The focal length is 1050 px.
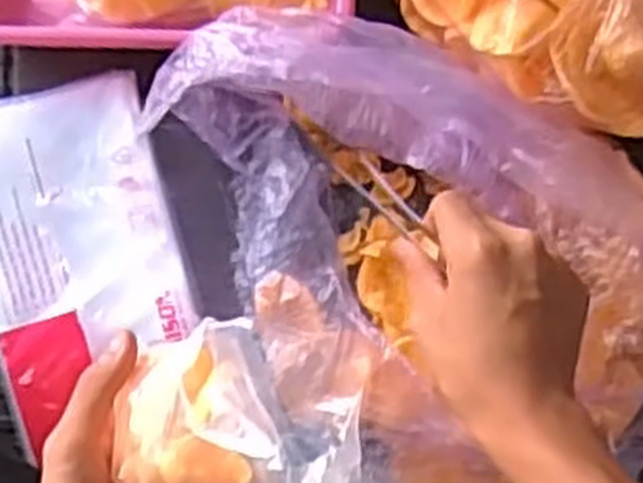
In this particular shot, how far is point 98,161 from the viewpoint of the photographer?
1.926 feet

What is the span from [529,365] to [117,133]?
0.892ft

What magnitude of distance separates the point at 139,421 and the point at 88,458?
0.029 m

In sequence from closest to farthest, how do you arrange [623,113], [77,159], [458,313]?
[458,313] < [623,113] < [77,159]

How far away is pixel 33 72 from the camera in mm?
614

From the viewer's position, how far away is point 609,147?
0.563 metres

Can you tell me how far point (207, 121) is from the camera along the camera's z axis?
561 mm

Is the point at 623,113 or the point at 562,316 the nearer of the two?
the point at 562,316

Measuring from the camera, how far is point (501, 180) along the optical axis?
546mm

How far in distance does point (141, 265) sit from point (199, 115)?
0.284 feet

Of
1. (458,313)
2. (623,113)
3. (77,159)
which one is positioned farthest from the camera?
(77,159)

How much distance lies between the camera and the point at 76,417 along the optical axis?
1.510 ft

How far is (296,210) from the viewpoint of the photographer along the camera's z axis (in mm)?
562

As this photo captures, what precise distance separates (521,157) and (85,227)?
0.235m

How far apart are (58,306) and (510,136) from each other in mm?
254

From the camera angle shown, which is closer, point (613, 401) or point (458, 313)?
point (458, 313)

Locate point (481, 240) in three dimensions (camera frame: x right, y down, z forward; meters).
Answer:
(0.071, 0.000, 0.459)

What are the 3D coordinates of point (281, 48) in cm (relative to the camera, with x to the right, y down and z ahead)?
(-1.9, -9.5, 53.8)

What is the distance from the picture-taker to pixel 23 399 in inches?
22.19

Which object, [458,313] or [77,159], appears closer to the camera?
[458,313]

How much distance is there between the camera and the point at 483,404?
1.469ft

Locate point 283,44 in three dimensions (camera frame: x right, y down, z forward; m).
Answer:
(-0.018, -0.097, 0.541)

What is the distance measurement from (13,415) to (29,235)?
0.096 meters
